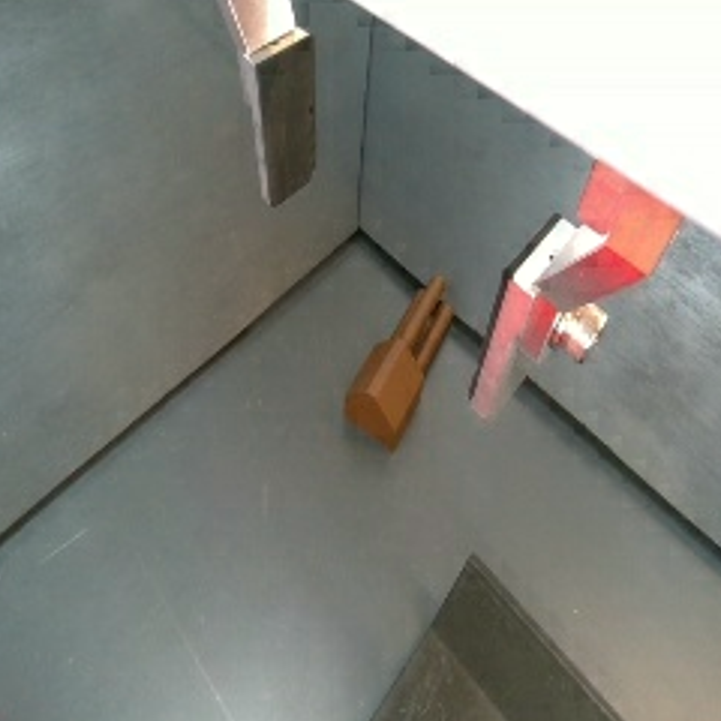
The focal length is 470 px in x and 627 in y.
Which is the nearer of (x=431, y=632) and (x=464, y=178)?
(x=431, y=632)

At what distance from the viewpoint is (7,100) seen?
0.273 m

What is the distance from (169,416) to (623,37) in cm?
31.9

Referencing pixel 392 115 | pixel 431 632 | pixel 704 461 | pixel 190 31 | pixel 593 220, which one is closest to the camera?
pixel 593 220

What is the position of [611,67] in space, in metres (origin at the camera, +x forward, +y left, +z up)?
(0.066, -0.035, 0.031)

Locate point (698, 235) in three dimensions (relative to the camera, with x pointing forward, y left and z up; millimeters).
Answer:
(294, -209, 58)

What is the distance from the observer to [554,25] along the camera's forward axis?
6.9cm

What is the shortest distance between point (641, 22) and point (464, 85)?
1.097ft

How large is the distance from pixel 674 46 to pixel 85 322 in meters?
0.322

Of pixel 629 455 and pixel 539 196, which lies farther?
pixel 539 196

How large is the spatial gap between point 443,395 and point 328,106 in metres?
0.201

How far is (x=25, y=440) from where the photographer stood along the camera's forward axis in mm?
282

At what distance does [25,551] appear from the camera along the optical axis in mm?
280

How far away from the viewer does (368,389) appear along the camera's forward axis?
0.299 m

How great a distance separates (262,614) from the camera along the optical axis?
26.8cm

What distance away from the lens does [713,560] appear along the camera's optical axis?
0.290m

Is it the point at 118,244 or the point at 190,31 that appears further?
the point at 190,31

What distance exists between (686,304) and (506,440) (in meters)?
0.126

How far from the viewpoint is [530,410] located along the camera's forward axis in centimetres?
33.9

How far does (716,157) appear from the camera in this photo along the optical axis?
0.203ft

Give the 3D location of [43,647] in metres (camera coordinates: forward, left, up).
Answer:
(0.255, 0.177, -0.121)

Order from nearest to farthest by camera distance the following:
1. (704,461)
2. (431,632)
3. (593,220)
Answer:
1. (593,220)
2. (431,632)
3. (704,461)

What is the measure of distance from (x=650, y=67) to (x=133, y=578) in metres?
0.302
